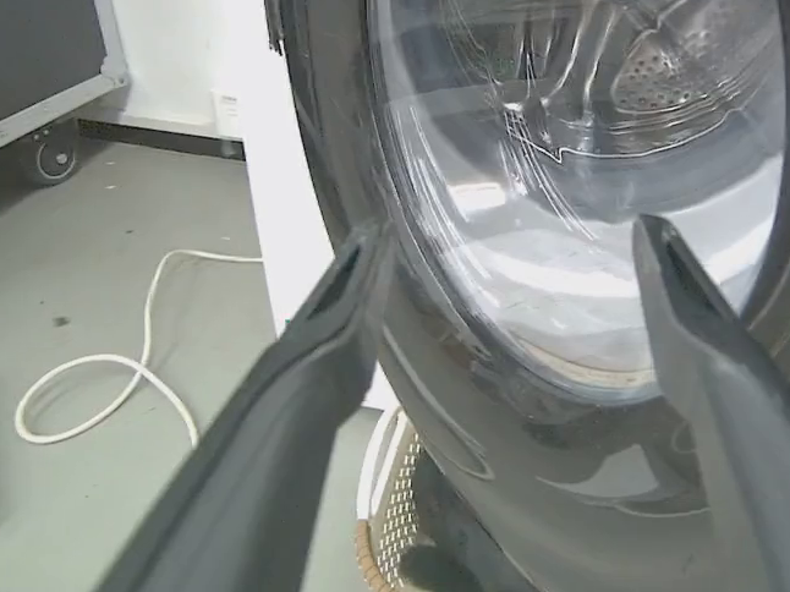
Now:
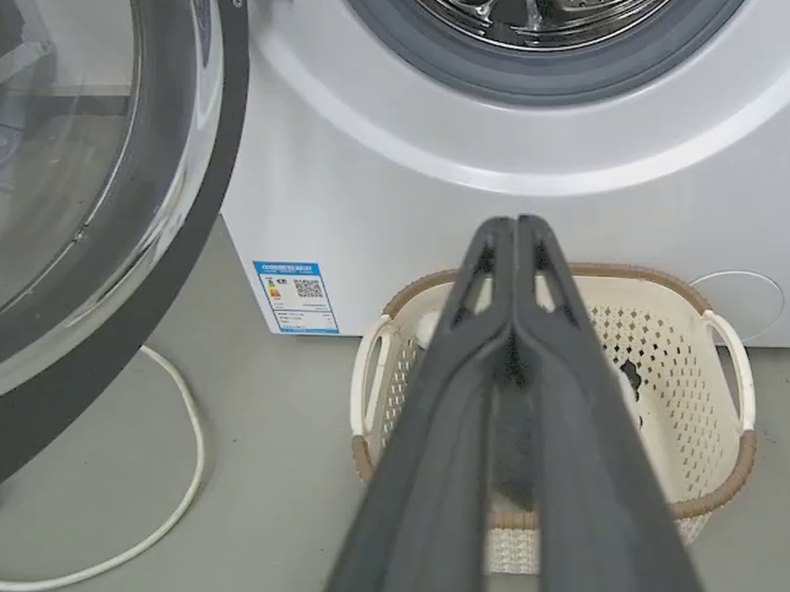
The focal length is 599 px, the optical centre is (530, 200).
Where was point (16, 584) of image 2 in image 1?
out of view
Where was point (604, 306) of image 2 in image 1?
hidden
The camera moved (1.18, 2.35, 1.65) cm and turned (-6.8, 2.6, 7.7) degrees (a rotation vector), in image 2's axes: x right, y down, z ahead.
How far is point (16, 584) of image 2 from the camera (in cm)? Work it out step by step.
Same point in image 1: out of view, so can't triangulate
Depth by eye ~ 48.9 cm
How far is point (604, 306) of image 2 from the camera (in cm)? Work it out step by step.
Same point in image 1: hidden, so can't triangulate
Depth by eye ~ 59.1 cm
